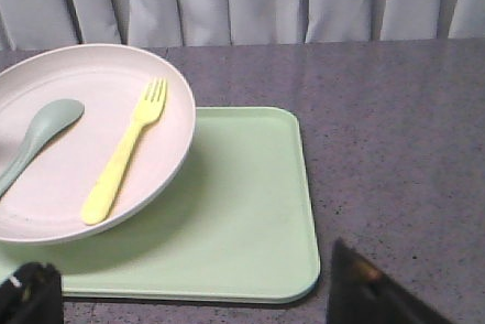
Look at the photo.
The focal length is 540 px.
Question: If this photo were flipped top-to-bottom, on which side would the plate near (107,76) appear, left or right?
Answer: left

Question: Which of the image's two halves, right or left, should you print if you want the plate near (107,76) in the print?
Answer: left

